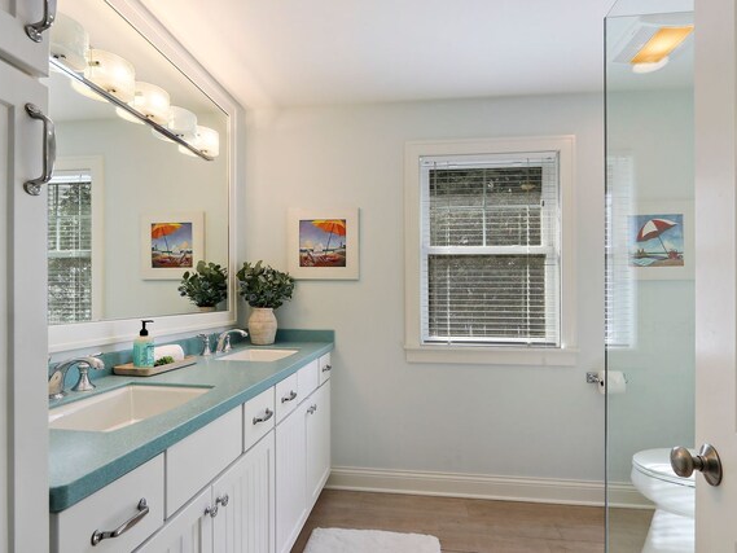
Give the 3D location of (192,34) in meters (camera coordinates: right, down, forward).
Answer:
(-0.83, -1.15, 1.94)

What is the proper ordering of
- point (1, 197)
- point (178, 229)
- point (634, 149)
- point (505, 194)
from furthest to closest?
point (505, 194) → point (178, 229) → point (634, 149) → point (1, 197)

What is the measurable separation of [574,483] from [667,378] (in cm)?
147

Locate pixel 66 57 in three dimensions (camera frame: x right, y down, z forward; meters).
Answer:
(-1.02, -0.74, 1.40)

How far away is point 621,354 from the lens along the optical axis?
1.52 meters

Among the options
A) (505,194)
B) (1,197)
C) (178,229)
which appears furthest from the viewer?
(505,194)

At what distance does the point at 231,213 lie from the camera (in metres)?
2.54

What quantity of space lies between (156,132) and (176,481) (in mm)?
1561

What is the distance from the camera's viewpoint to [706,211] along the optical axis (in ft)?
2.48

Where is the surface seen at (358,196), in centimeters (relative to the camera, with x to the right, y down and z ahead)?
(-6, -52, 262)

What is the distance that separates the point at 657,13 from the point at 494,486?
7.93 ft

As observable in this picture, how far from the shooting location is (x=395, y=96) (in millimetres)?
2515

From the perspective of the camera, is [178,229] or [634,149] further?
[178,229]

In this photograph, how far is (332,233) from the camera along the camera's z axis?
103 inches

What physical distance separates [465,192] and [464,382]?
3.94 feet

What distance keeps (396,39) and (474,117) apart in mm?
806

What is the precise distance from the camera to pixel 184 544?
108 centimetres

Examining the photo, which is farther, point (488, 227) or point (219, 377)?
point (488, 227)

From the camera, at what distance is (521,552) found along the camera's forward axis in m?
1.97

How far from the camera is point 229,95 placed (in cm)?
252

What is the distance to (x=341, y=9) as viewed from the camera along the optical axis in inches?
68.9

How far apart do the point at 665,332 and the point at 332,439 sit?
6.51 feet

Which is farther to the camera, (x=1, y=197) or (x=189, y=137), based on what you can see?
(x=189, y=137)
